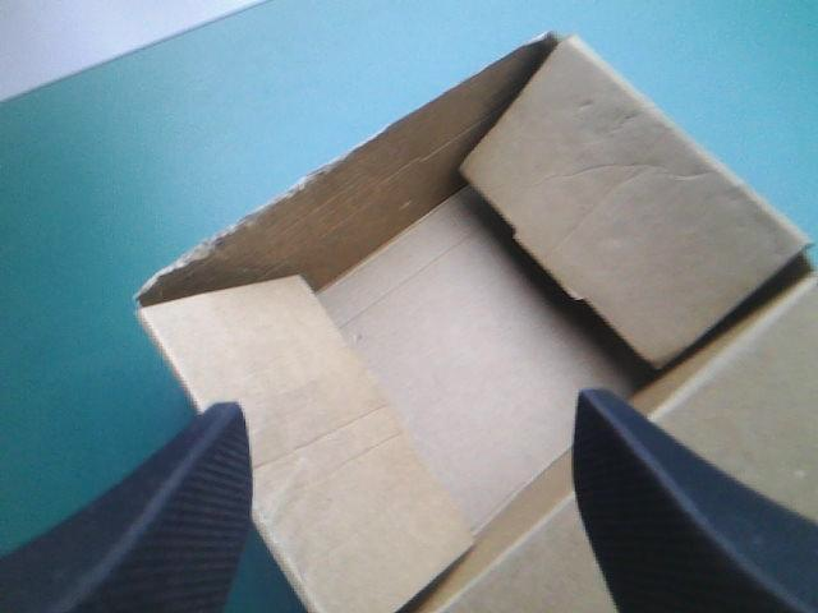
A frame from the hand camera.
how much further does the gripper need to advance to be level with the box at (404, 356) about 25.7 centimetres
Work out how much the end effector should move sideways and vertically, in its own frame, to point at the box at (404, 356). right 0.1 centimetres and down 12.0 centimetres
